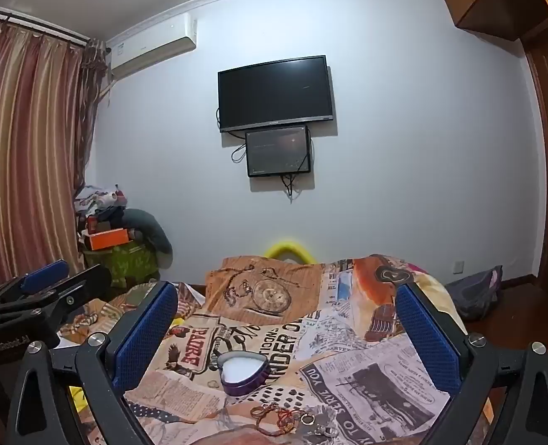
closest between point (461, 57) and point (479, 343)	Point (479, 343).
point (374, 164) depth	1.48 m.
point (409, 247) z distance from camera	1.52 m.
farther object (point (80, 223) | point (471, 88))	Point (80, 223).
